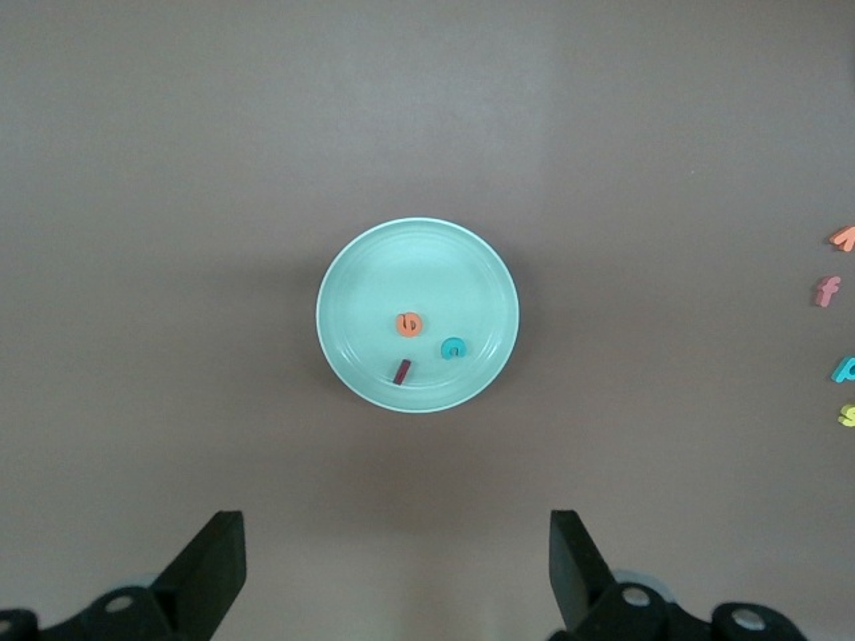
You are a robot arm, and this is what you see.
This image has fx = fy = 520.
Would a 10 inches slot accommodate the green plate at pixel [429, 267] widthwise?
Yes
